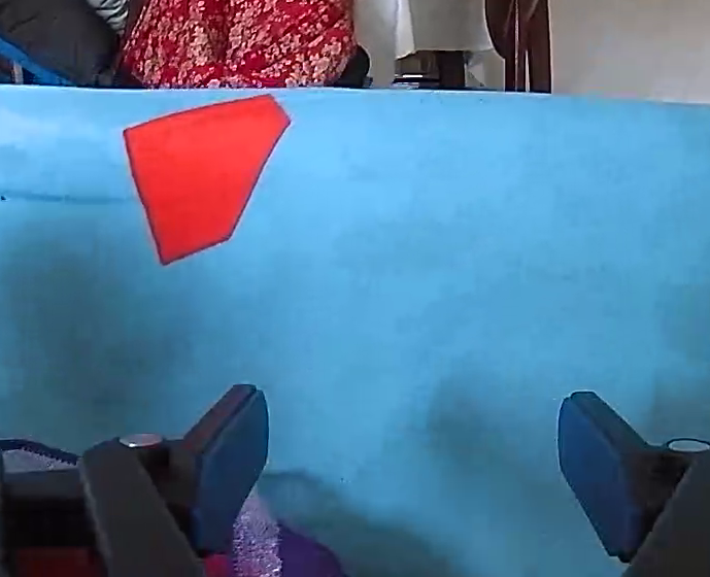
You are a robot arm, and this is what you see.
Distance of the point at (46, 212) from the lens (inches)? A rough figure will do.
11 inches
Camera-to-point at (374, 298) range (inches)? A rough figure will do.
10 inches
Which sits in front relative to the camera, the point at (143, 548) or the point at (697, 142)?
The point at (143, 548)
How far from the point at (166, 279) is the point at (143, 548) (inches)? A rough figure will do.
8 inches
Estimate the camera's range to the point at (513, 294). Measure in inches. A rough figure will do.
9 inches
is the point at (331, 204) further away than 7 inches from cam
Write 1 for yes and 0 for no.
1
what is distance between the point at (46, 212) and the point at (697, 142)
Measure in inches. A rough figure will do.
9 inches
